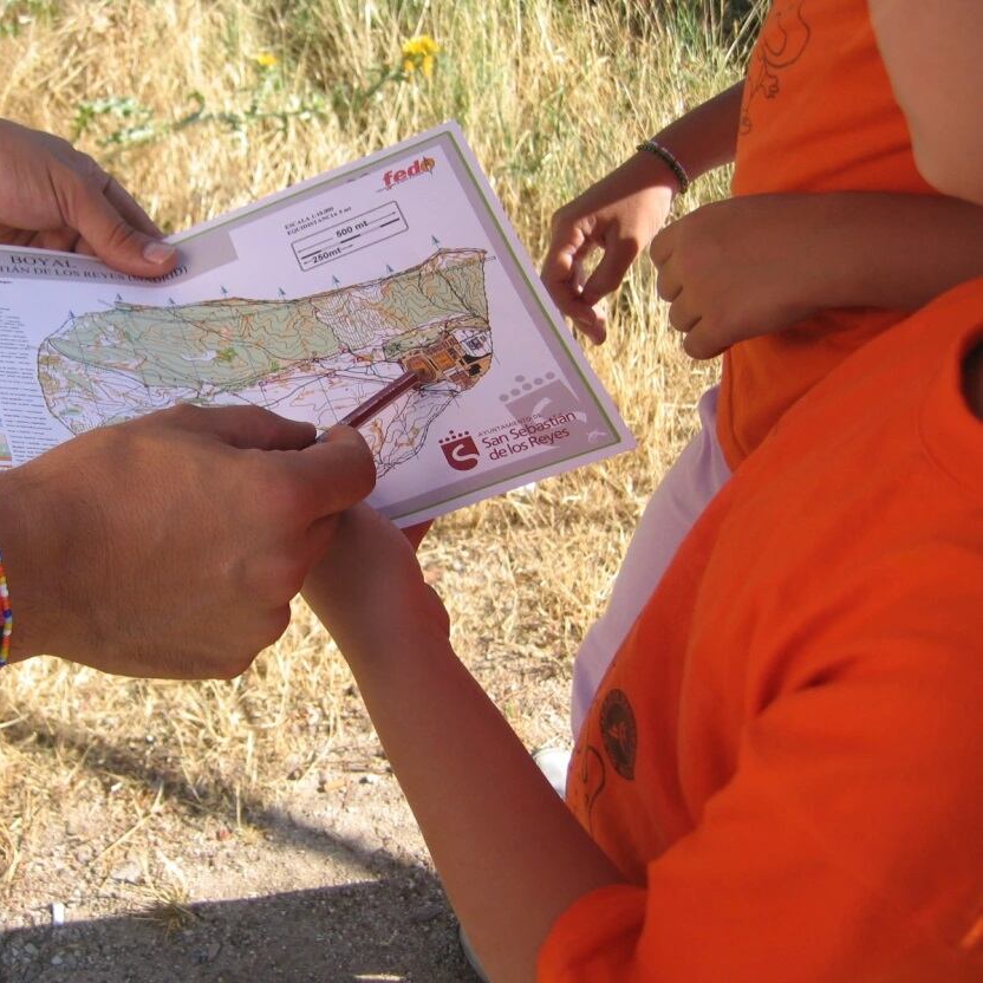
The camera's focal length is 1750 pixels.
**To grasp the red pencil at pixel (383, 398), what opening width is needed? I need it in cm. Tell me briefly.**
Around 0.7 cm, I'd say.

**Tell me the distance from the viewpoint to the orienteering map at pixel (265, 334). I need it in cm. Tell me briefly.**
The depth is 71.9 cm.

